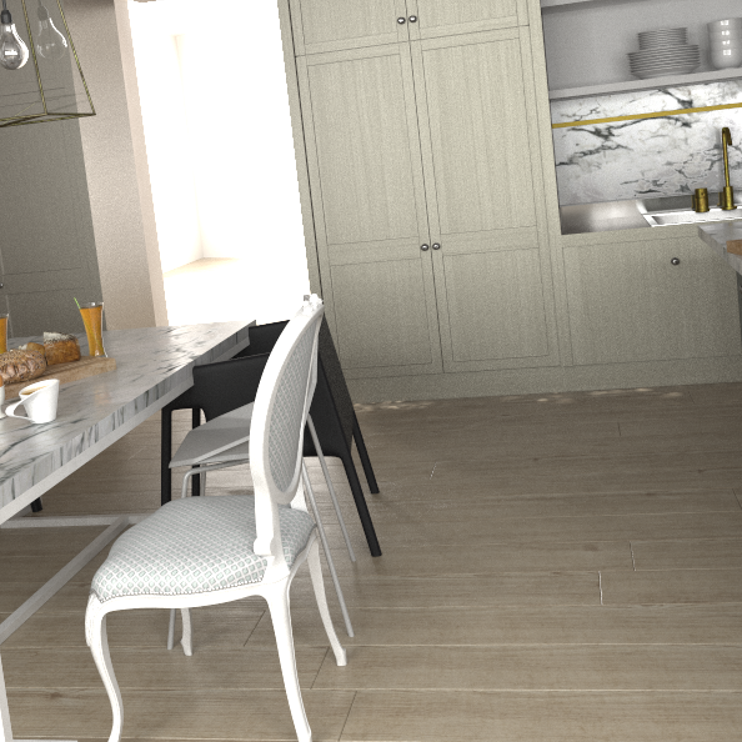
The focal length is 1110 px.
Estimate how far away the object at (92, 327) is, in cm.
309.8
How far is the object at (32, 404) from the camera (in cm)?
240.9
